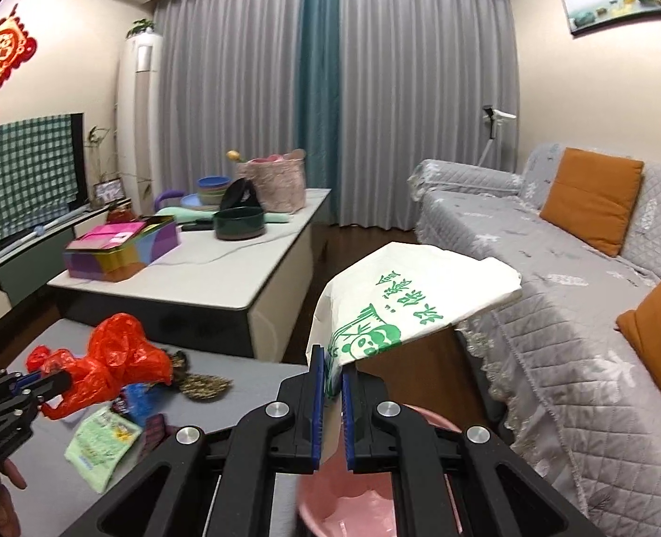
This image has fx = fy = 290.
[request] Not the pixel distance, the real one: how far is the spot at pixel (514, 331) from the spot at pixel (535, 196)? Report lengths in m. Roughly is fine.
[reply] I'd say 1.22 metres.
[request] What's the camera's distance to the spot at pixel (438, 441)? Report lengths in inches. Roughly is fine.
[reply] It's about 3 inches away.
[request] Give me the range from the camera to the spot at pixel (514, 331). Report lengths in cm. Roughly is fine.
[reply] Roughly 52 centimetres from the viewpoint.
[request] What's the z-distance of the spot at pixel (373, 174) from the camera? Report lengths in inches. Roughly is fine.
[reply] It's about 82 inches away.
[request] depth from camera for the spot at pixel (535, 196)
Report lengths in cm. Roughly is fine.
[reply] Depth: 130 centimetres.
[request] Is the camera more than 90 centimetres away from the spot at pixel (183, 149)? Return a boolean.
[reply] True
